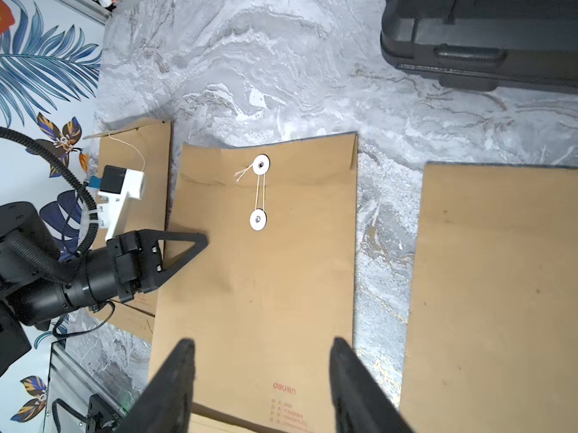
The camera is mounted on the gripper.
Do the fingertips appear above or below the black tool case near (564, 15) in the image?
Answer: below
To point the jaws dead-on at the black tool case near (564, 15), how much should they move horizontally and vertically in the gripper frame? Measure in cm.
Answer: right by 17.4, up by 9.9
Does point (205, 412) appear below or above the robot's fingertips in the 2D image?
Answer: below
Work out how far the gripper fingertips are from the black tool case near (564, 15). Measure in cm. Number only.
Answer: 24.0
